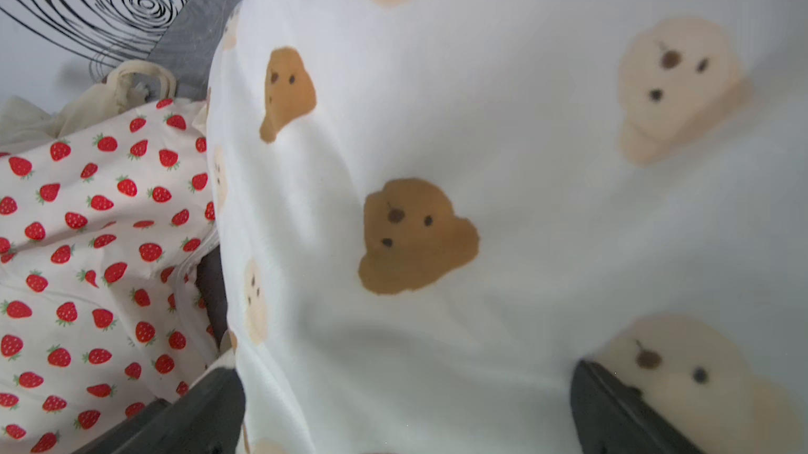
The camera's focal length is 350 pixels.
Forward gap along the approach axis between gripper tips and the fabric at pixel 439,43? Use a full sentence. The approach-axis offset between the TCP and the fabric at pixel 439,43 is 4.4 cm.
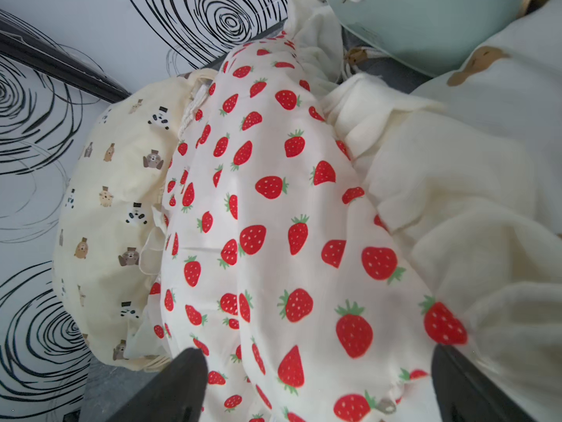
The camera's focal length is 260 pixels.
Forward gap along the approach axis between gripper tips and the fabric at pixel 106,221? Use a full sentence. The approach-axis offset between the TCP and the fabric at pixel 106,221 is 28.1 cm.
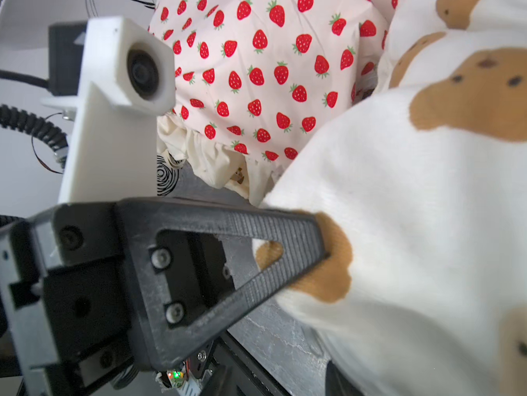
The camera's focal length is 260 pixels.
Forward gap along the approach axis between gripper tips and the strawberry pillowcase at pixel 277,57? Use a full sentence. The approach-axis offset between the TCP and the strawberry pillowcase at pixel 277,57 is 27.1 cm.
